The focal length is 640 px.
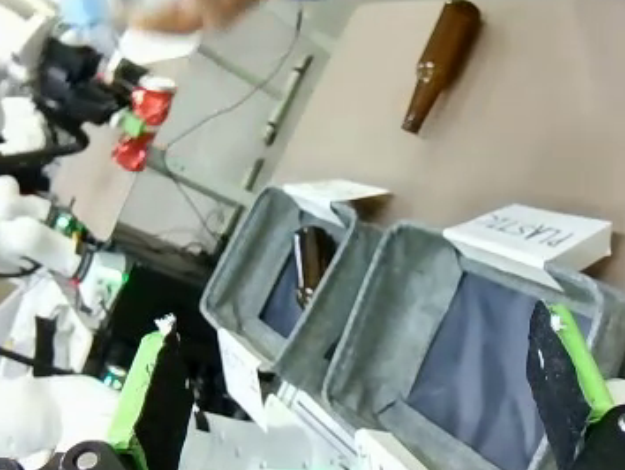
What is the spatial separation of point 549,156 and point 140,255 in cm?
165.9

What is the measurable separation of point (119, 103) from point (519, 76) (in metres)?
0.53

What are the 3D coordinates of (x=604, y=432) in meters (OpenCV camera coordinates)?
(0.047, 0.033, 0.095)

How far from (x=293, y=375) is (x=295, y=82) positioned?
2.45m

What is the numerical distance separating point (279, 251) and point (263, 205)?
75 millimetres

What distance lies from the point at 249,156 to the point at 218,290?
204.3 cm

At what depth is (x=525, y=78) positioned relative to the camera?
727 mm

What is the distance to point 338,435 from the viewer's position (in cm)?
96.7

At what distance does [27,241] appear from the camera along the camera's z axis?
1.75 metres

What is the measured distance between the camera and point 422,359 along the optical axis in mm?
695

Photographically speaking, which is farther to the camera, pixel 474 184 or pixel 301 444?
pixel 301 444

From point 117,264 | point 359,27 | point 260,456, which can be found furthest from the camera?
point 117,264

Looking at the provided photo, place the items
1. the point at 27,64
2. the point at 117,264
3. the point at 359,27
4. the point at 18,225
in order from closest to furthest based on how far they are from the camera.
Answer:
the point at 27,64 → the point at 359,27 → the point at 18,225 → the point at 117,264

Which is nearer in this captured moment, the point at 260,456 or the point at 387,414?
the point at 387,414

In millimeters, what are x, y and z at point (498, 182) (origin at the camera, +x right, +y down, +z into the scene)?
(211, -57, 707)

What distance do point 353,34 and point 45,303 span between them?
1.60m

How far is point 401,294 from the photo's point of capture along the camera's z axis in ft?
2.31

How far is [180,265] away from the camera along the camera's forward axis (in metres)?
2.18

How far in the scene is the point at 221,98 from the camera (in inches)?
115.19

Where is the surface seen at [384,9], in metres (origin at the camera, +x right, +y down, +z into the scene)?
(0.121, -0.382, 1.046)

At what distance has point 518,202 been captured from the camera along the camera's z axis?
0.67m

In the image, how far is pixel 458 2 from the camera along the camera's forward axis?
0.81 m

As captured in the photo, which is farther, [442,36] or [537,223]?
[442,36]
